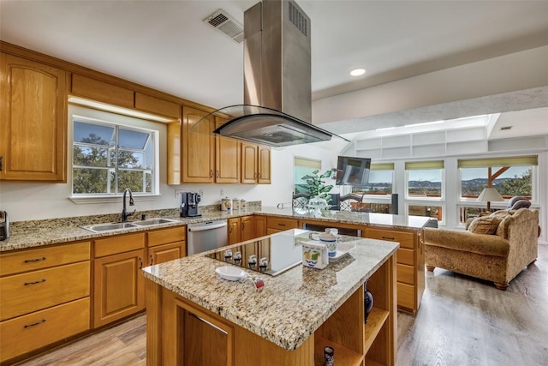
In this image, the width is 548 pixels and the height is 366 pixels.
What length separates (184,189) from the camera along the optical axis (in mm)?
3486

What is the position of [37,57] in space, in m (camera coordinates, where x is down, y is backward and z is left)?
(-1.05, -2.11, 2.00)

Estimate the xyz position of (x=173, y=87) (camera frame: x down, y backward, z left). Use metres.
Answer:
(-1.11, -2.89, 1.17)

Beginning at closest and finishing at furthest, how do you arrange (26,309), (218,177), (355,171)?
(26,309), (218,177), (355,171)

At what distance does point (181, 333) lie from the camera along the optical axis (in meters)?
1.11

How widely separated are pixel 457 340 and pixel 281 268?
1.91m

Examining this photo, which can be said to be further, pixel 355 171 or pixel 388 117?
pixel 355 171

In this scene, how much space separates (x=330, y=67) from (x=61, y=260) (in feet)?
9.51

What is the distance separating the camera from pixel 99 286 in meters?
2.18

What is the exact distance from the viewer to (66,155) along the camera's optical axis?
7.49 feet

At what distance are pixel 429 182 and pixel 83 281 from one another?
7180 millimetres

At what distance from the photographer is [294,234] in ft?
6.82

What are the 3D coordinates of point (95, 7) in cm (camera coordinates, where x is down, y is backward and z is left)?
(-115, -163, 117)

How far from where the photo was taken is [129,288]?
7.80 ft

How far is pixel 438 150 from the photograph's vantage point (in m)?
6.27

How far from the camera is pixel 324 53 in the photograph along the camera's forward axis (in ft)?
7.33

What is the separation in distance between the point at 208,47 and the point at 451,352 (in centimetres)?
312

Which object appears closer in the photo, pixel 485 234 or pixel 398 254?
pixel 398 254

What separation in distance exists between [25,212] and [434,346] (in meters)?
3.67

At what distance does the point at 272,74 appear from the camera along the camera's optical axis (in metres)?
1.61

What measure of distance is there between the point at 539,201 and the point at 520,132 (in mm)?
1560

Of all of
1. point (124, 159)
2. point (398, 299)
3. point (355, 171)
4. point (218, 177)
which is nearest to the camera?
point (398, 299)

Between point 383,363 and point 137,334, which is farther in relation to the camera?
point 137,334
